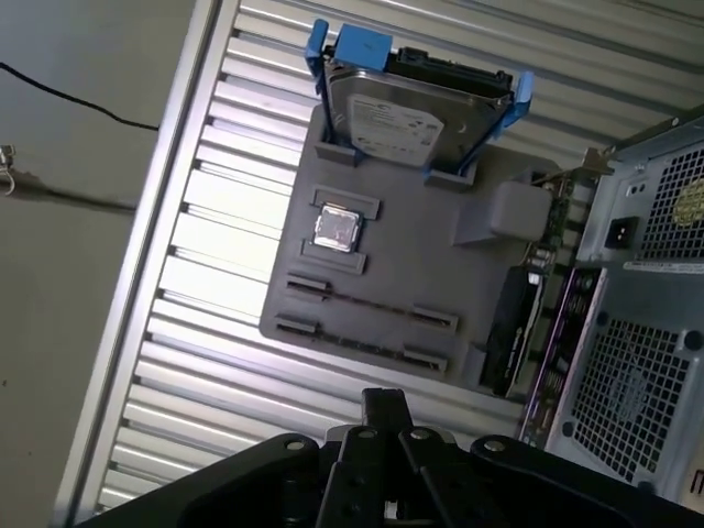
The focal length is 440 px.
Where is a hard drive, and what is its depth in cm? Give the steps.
Location: (411, 109)
Edge pixels: (316, 78), (502, 129)
Apparent size = sqrt((502 - 316)**2 + (129 - 78)**2) = 193 px
Physical size ~ 11.0 cm
Distance from the camera = focal length * physical size / apparent size = 440 * 11.0 / 193 = 25.1 cm
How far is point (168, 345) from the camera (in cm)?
38.2
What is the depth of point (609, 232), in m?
0.35
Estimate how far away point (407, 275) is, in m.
0.37
